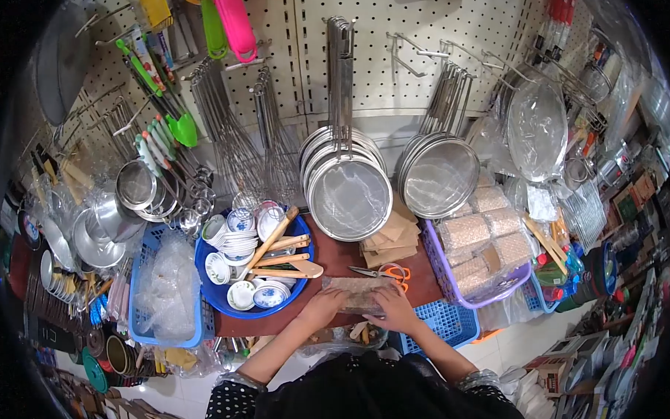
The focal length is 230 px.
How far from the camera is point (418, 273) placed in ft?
2.21

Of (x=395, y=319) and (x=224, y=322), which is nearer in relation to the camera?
(x=395, y=319)

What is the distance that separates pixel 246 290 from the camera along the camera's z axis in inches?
22.41

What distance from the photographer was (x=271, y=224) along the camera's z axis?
57.1cm

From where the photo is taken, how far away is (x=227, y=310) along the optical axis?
52.2 centimetres

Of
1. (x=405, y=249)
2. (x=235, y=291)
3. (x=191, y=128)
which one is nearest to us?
(x=191, y=128)

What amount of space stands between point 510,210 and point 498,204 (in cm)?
4.7

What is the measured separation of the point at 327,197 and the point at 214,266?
1.313 ft

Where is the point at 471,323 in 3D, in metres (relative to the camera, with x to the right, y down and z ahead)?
(0.680, 0.577, 0.881)

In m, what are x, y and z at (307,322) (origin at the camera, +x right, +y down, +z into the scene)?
(-0.059, 0.238, 0.433)

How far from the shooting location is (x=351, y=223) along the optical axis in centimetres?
44.4

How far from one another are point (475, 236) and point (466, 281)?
129 millimetres

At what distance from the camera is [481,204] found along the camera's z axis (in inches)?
22.75

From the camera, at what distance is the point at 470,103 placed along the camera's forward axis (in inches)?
18.56

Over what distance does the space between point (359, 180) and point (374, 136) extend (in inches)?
9.16

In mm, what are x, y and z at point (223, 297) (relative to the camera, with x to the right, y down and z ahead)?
(-306, 240, 536)

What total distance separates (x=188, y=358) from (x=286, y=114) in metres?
1.06

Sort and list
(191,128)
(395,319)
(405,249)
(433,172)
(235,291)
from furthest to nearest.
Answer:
(405,249) → (235,291) → (433,172) → (395,319) → (191,128)

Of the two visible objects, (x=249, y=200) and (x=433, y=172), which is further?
(x=249, y=200)

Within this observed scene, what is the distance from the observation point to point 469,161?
491 mm

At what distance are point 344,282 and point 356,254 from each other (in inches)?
6.45

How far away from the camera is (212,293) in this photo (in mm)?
539

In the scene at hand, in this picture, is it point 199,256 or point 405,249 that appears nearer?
point 199,256
